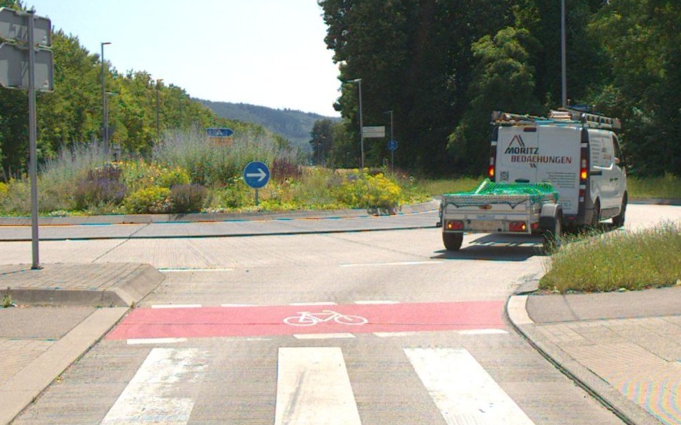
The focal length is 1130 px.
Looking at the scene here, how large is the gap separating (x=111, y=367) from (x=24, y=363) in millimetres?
624

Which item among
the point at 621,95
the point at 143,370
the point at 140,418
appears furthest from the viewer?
the point at 621,95

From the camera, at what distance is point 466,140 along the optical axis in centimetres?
6338

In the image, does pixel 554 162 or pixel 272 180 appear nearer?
pixel 554 162

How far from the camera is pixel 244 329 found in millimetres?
10088

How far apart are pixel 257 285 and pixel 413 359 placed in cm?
523

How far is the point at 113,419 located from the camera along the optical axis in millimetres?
6696

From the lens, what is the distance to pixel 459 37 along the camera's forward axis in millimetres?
70928

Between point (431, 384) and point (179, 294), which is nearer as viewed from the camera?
point (431, 384)

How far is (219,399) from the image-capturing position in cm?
718

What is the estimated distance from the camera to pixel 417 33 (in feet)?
235

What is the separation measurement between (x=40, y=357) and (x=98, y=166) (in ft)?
71.9

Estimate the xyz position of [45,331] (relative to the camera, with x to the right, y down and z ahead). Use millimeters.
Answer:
(-2537, 969, 9824)

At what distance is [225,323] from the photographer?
1039 cm

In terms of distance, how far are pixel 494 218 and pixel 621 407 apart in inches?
386

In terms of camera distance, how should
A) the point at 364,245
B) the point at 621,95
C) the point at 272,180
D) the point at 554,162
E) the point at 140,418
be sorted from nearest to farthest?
1. the point at 140,418
2. the point at 364,245
3. the point at 554,162
4. the point at 272,180
5. the point at 621,95

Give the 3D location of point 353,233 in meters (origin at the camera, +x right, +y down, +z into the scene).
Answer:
(0.23, 0.36, 20.60)

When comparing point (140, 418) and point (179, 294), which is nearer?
point (140, 418)

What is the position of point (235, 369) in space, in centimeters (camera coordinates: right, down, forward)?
(-76, 108, 824)

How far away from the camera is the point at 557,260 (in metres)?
12.7

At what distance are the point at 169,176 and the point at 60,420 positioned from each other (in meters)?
20.2

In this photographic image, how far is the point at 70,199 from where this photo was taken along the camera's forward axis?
24.9m

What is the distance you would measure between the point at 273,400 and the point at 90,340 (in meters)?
2.66
